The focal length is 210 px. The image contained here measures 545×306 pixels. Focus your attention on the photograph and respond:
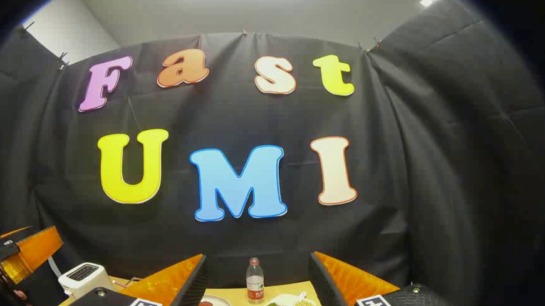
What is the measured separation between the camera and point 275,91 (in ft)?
2.549

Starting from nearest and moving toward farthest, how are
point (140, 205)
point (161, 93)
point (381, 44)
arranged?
point (140, 205)
point (161, 93)
point (381, 44)

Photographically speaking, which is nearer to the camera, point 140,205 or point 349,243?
point 140,205

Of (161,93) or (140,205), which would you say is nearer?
(140,205)

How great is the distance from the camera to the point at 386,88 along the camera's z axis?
0.852 metres

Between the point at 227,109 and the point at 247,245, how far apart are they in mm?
588

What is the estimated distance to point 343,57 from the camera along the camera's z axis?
873 millimetres

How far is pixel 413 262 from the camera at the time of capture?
0.615m

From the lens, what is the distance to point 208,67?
750 millimetres

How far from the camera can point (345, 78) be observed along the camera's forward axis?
0.845 meters

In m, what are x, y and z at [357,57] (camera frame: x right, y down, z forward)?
(0.456, -0.584, 0.889)

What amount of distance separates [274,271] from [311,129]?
655mm

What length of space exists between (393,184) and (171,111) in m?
0.975

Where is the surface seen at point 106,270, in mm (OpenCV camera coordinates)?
(-678, 531, 470)

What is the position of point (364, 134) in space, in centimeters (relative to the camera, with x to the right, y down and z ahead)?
(39.7, -10.0, 80.5)

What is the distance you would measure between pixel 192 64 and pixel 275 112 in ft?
1.414

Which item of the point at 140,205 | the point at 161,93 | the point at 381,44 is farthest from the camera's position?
the point at 381,44

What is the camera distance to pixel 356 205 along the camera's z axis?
0.748m

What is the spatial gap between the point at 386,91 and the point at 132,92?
1.164 meters

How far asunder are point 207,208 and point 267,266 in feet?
1.159

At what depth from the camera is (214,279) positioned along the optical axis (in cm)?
62.5

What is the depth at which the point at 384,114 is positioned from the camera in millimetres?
815
